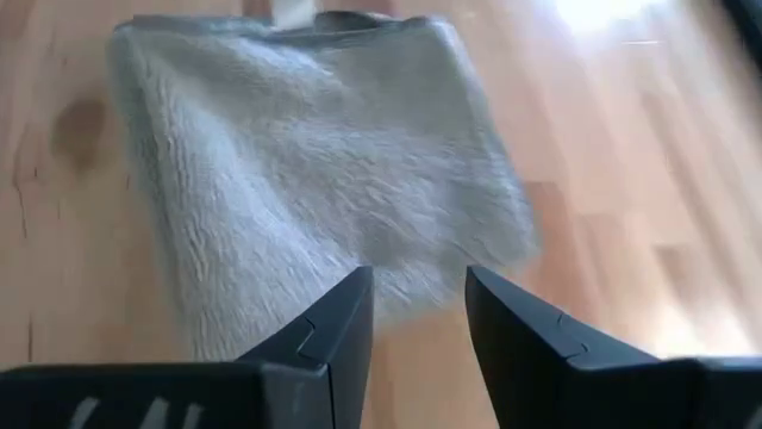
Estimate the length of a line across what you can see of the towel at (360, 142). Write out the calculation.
Real span: about 18.2 cm
Opposite edges: (148, 204), (486, 106)
Apparent span = sqrt((486 - 148)^2 + (204 - 106)^2) = 352 px
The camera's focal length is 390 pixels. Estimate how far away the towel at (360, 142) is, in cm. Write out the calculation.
Depth = focal length * real span / apparent span = 390 * 18.2 / 352 = 20.2 cm
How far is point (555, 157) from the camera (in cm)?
22.8
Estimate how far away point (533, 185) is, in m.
0.216
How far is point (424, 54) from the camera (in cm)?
22.9
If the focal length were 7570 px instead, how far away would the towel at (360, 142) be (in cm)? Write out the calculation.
Depth = focal length * real span / apparent span = 7570 * 18.2 / 352 = 391.4 cm
